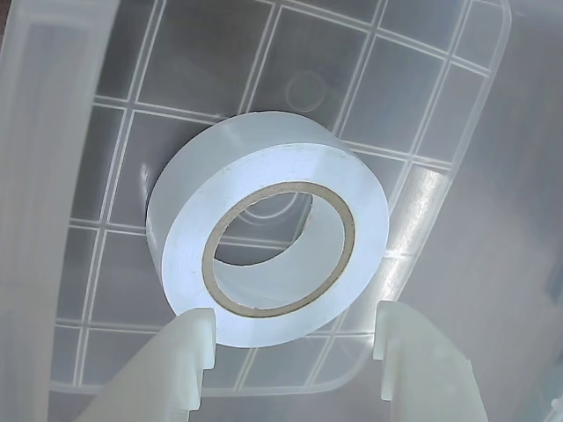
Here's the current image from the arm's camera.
Input: I need to know which is nearer the camera, the spot at column 222, row 131 or the spot at column 444, row 33.
Output: spot at column 222, row 131
Input: How far off is the spot at column 455, row 78 from whoever took this picture (centimeters)? Just the number.
Output: 20.9
Input: Give the pixel coordinates of the tape.
Output: column 268, row 243
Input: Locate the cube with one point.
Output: No cube in this image.
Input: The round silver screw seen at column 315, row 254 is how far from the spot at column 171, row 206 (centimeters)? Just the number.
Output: No round silver screw visible.
